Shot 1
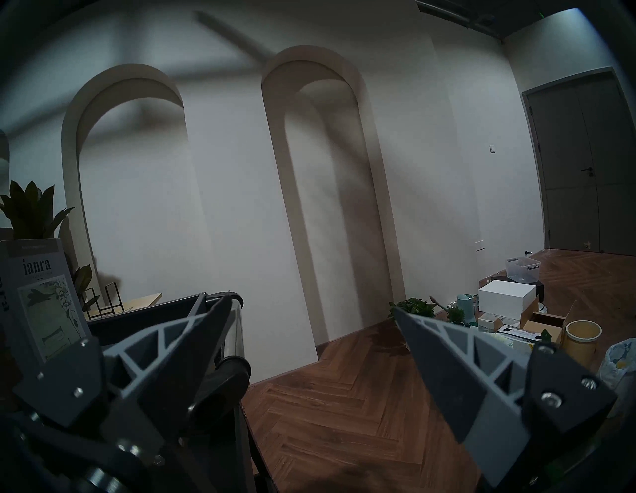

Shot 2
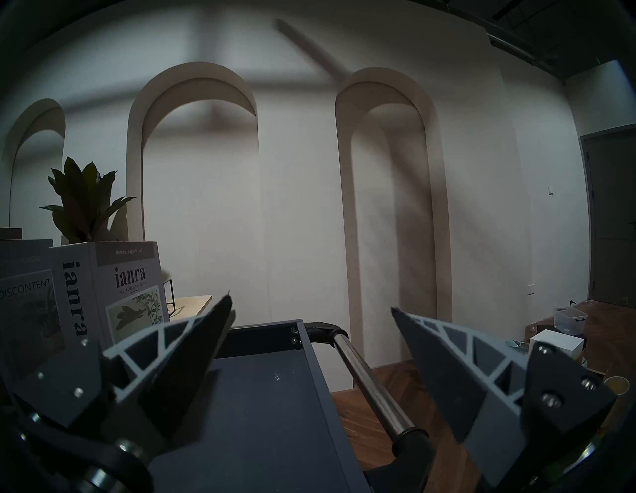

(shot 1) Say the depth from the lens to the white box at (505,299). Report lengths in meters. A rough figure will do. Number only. 1.3
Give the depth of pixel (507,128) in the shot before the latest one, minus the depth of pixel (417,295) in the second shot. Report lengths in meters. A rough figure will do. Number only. 0.8
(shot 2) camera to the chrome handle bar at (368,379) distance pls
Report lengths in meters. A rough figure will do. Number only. 0.3
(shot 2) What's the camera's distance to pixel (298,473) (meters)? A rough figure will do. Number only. 0.2
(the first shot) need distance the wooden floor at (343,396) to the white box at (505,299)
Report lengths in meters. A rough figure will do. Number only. 1.1
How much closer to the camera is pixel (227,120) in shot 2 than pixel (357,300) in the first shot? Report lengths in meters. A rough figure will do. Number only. 0.4
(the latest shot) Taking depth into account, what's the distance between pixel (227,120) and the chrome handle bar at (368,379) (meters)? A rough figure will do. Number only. 1.8
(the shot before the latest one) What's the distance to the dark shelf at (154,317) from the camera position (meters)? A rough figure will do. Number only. 0.4
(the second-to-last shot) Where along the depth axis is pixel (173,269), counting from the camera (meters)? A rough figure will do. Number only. 1.5
